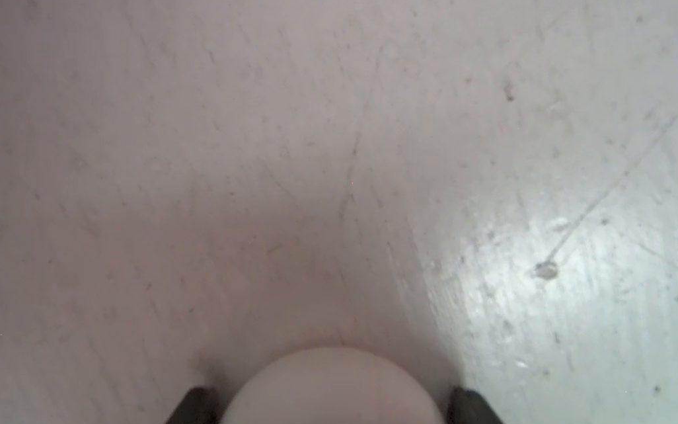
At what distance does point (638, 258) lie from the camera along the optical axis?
93 millimetres

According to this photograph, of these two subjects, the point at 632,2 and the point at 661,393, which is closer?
the point at 632,2

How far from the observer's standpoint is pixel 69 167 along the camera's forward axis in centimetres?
8.9

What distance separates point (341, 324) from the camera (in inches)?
3.86

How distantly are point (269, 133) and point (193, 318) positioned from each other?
4.1cm

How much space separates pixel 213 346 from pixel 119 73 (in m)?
0.057

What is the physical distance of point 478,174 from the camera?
3.51 inches

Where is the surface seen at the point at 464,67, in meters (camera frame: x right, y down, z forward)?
(0.024, -0.026, 0.083)

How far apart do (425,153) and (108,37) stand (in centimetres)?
6.5

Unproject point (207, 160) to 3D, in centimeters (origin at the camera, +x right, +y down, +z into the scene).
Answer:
(-2.7, -1.0, 8.9)

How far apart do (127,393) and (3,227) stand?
0.042 metres

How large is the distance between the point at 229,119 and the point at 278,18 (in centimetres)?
2.1

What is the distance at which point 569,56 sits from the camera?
0.083 m

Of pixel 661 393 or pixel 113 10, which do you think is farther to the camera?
pixel 661 393

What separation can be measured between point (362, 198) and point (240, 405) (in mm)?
45

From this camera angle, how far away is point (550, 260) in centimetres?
9.4

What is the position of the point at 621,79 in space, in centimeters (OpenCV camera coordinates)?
(5.4, -2.4, 8.4)

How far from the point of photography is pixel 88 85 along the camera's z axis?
85 millimetres

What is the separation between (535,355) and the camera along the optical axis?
3.92 inches

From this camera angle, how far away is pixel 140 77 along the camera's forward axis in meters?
0.084
